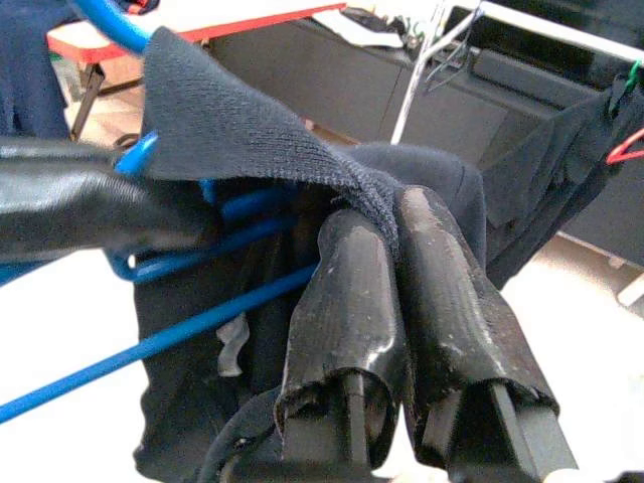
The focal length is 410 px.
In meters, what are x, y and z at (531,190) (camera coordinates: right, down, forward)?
(0.450, -0.096, 0.864)

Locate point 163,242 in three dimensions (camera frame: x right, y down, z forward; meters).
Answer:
(-0.039, 0.002, 0.100)

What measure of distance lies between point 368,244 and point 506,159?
86.6 centimetres

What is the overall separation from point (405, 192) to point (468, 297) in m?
0.038

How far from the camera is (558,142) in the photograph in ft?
2.672

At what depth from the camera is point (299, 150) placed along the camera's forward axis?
0.082 metres

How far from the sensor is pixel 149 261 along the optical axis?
0.116m

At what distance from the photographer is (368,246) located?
0.220 feet

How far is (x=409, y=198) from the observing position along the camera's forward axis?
0.088 meters

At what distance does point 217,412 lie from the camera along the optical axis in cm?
15.4

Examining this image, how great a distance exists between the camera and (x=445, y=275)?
0.062 metres

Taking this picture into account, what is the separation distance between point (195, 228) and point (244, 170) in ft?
0.081

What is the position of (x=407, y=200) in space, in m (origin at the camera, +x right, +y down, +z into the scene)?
(0.018, -0.008, 0.088)

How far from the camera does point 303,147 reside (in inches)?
3.22

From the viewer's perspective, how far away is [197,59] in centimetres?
8.6

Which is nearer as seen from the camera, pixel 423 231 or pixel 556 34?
pixel 423 231

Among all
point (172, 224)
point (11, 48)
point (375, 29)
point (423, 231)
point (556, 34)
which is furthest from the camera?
point (375, 29)

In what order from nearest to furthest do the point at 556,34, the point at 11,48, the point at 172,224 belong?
1. the point at 172,224
2. the point at 11,48
3. the point at 556,34

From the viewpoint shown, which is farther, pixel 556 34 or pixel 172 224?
pixel 556 34

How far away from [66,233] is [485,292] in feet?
0.287

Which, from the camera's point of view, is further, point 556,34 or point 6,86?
point 556,34

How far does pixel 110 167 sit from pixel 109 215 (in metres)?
0.012

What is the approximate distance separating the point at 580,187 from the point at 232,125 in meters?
1.028
